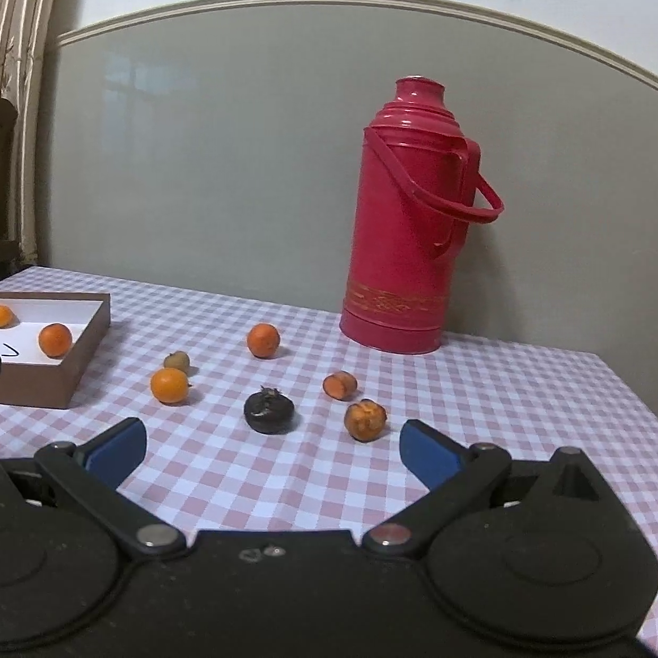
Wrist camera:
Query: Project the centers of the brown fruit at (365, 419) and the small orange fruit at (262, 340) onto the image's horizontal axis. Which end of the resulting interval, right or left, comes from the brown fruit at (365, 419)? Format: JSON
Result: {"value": "right"}
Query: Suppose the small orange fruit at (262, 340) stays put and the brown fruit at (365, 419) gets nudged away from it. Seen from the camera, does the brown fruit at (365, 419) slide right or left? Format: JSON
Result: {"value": "right"}
